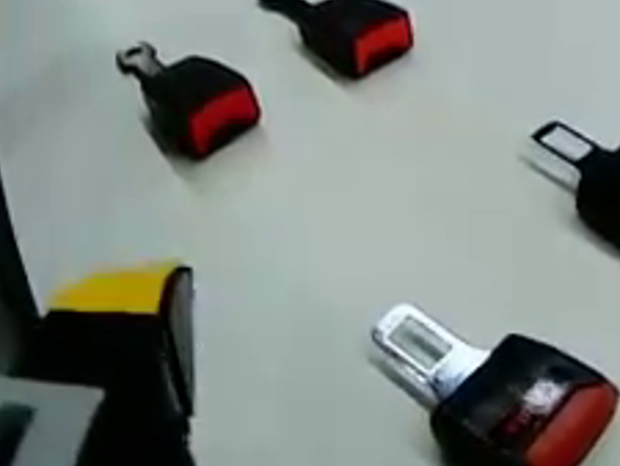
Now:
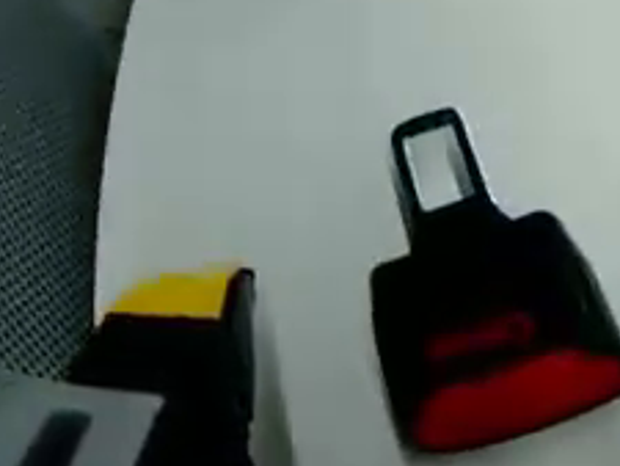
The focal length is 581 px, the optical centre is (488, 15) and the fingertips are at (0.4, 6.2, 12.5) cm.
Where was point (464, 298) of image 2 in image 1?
[502, 395]
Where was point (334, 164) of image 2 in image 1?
[328, 378]
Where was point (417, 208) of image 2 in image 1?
[420, 373]
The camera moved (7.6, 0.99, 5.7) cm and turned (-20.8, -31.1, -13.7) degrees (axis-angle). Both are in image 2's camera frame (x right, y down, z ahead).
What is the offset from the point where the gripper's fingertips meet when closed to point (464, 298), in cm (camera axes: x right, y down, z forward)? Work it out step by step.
Same point in image 1: (502, 395)
Lens distortion: noticeable, but triangulation still works here
With the camera's turn undone = (502, 395) rotated by (20.8, 31.1, 13.7) degrees = (755, 199)
Disparity in x = 755 − 464 = 291 px
Pixels from centre = 755 − 488 = 267 px
Depth = (focal length × move right − pixels from centre × move ahead) / disparity = (581 × 7.6 − 267 × 5.7) / 291 = (4415.6 − 1521.9) / 291 = 2893.7 / 291 = 9.9 cm
Right of the camera ≈ -0.5 cm
Down from the camera ≈ 5.3 cm
From the fingertips = (right, down, depth) − fingertips = (-0.5, 5.3, 9.9) − (0.4, 6.2, 12.5) = (-0.9, -0.9, -2.6) cm
Between the fingers? maybe
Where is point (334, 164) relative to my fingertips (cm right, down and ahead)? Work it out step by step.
Same point in image 1: (328, 378)
Lens distortion: too large to triangulate
Depth ≈ 16.6 cm
Right of the camera ≈ -4.6 cm
Down from the camera ≈ 4.5 cm
From the fingertips = (right, down, depth) − fingertips = (-4.6, 4.5, 16.6) − (0.4, 6.2, 12.5) = (-5.0, -1.7, 4.1) cm
Between the fingers? no
